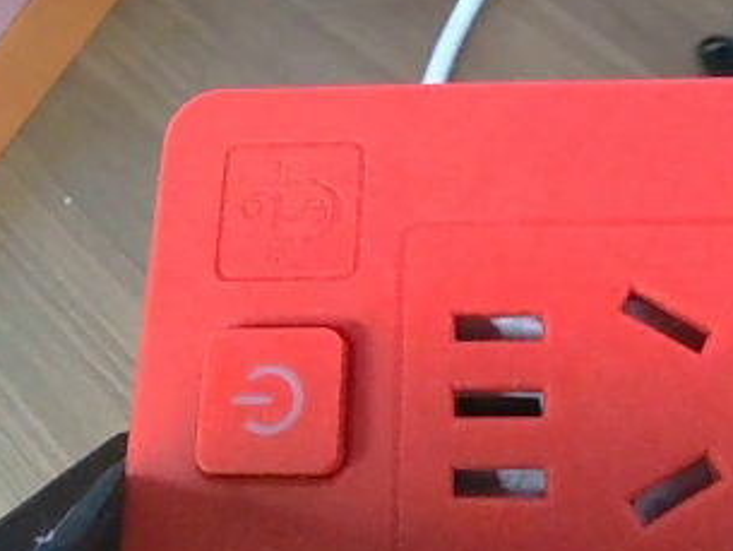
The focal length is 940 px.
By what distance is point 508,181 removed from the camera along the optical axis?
0.080 m

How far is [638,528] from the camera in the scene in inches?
2.85

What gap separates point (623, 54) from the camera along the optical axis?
28.6 centimetres

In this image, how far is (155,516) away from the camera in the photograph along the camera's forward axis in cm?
8.0

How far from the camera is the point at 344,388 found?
7.8cm

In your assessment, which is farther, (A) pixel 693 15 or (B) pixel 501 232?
(A) pixel 693 15

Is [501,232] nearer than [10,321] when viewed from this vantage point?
Yes

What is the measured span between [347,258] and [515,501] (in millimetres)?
24

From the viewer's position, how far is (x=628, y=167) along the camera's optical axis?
0.079 meters

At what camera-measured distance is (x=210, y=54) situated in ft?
1.089

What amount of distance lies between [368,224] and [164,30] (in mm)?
282

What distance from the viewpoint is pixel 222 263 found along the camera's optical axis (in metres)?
0.083

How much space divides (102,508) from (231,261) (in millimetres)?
23

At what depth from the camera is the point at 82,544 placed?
0.082 meters

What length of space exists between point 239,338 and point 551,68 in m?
0.235

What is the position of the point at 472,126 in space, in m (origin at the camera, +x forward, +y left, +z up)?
(0.082, -0.009, 0.013)

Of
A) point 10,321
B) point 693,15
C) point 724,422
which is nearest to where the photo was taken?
point 724,422

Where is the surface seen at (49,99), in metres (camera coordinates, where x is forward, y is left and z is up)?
(0.347, 0.113, 0.064)

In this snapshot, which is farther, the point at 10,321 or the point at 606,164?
the point at 10,321

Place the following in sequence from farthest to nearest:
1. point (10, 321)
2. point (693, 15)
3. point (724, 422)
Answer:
point (10, 321) → point (693, 15) → point (724, 422)

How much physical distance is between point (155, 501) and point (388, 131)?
3.6 cm

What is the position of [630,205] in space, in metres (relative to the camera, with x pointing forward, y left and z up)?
(0.078, -0.022, 0.006)

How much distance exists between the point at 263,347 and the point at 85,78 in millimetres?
292
